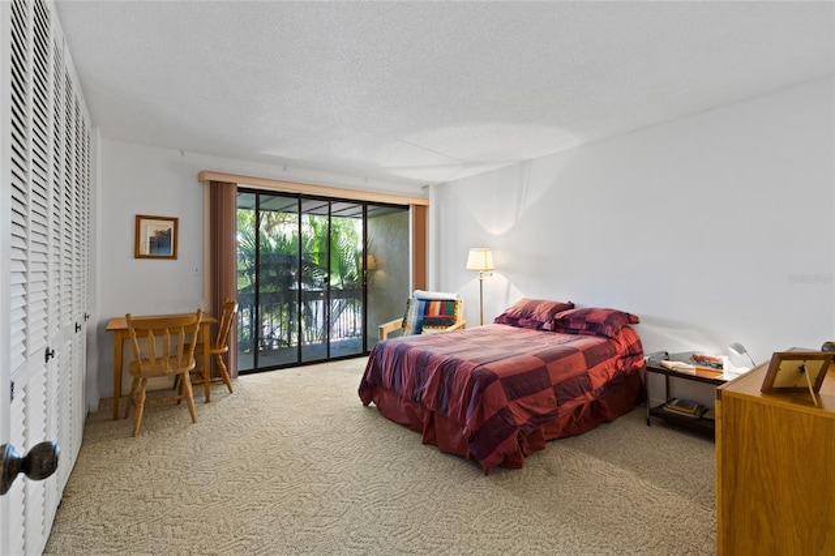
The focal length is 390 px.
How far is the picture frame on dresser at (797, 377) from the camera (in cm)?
139.9
